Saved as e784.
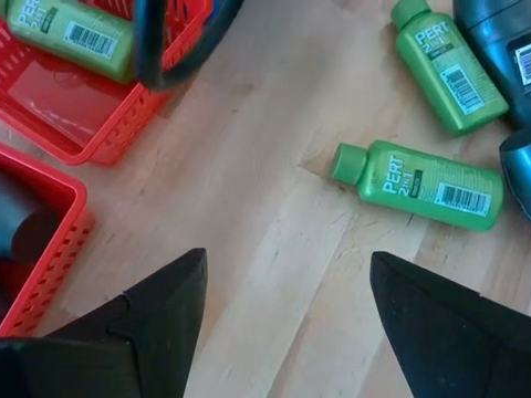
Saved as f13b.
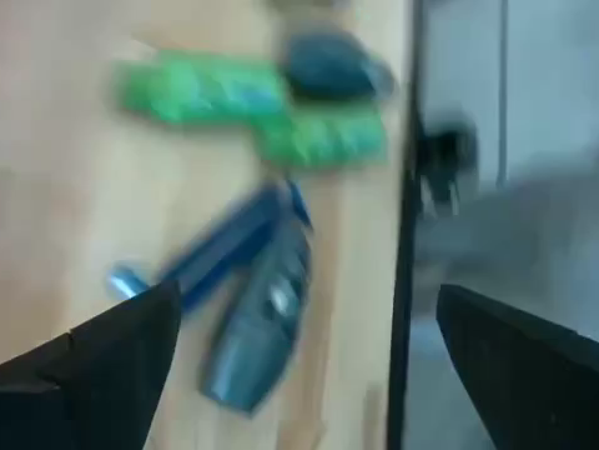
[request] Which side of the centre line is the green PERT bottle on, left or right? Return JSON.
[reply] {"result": "left"}
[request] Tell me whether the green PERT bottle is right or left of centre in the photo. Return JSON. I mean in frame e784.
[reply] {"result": "right"}
